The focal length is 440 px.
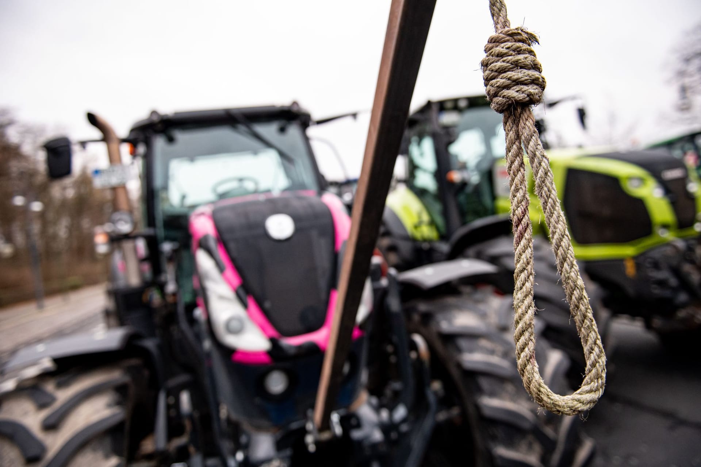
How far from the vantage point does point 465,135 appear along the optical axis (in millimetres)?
4852

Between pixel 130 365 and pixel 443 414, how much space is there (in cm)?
171

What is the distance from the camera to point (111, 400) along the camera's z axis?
6.91ft

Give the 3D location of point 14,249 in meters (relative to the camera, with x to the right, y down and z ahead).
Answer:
(-18.00, 0.87, 23.30)

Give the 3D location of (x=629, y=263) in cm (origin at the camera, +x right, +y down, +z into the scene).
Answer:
(231, 25, 360)

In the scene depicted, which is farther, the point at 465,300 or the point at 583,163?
the point at 583,163

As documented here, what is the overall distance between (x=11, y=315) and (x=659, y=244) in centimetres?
2048

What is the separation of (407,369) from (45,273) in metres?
28.7

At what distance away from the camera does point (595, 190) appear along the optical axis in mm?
3869

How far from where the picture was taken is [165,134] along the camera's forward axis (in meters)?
2.86

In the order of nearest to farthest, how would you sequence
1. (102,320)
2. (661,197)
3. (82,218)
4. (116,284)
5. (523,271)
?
(523,271) < (661,197) < (116,284) < (102,320) < (82,218)

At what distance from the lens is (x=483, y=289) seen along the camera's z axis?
2734mm

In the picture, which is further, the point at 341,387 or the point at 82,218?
the point at 82,218

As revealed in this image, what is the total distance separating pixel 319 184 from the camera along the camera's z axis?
295 cm

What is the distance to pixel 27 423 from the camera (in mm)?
1909

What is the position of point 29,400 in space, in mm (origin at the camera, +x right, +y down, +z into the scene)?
(-1489, 777, 2020)

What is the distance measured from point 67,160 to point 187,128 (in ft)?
2.38

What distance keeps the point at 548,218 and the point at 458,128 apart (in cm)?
436

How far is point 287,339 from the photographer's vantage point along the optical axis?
1.81 meters

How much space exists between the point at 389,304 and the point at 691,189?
11.3 feet

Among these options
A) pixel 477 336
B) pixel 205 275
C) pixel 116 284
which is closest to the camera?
pixel 205 275

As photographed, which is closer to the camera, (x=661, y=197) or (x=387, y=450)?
(x=387, y=450)

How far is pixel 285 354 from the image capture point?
179 cm
